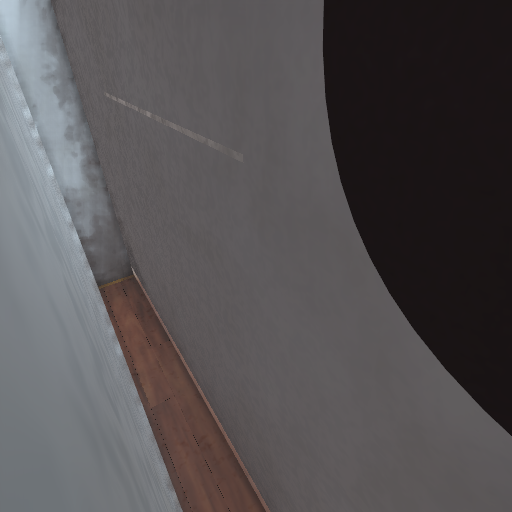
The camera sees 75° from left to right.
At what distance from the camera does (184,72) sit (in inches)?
25.02

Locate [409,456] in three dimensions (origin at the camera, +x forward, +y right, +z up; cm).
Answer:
(43.4, 20.0, -26.2)

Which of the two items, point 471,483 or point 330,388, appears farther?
point 330,388

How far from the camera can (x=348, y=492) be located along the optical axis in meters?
0.625

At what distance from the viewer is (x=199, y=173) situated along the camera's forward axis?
29.16 inches

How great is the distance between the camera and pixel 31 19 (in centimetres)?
172.9

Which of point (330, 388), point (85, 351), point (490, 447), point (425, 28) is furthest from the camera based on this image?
point (330, 388)

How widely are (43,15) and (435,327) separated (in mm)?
2336

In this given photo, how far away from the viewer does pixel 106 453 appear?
2.77 inches

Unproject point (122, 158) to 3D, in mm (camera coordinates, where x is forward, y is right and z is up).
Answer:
(1470, -590, 431)

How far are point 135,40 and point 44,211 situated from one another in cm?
85.5

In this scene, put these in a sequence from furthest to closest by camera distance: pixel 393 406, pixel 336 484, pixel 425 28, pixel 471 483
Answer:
pixel 336 484 > pixel 393 406 > pixel 471 483 > pixel 425 28

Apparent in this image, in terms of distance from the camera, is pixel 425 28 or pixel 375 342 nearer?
pixel 425 28

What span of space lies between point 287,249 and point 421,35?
32.3 centimetres

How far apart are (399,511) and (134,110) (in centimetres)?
115.6

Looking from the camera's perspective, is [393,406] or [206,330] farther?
[206,330]

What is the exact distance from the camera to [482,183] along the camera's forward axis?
0.825 feet

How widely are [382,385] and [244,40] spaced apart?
491 mm

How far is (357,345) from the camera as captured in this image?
452 mm

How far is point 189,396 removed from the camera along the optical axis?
1.764m

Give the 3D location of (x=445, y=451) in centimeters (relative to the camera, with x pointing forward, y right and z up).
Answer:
(37.6, 21.4, -22.1)

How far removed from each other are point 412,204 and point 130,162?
4.176ft

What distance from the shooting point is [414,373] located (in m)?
0.377
